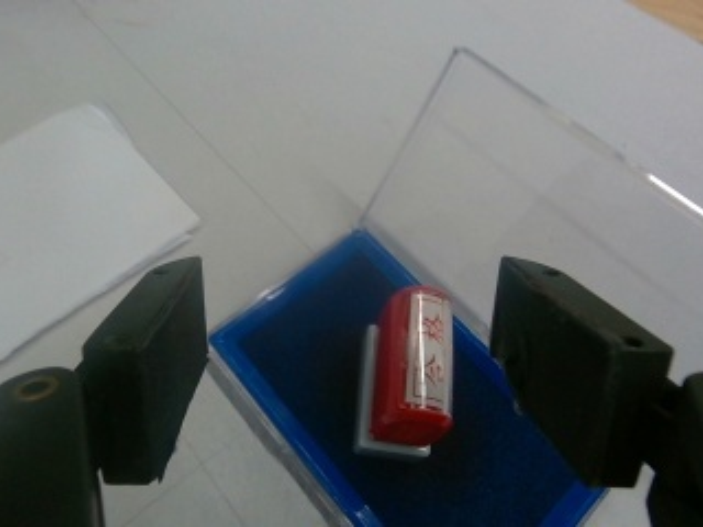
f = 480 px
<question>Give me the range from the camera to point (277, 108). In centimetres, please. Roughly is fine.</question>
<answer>About 26 centimetres.</answer>
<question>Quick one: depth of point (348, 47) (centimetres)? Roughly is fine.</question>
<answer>The depth is 30 centimetres.</answer>
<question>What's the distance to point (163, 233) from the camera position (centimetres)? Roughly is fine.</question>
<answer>It's roughly 22 centimetres from the lens.</answer>
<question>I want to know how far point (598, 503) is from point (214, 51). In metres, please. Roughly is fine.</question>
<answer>0.30 metres</answer>
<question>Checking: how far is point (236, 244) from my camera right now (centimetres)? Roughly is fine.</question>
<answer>It's about 22 centimetres away.</answer>
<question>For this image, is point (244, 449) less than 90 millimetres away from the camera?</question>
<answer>No</answer>
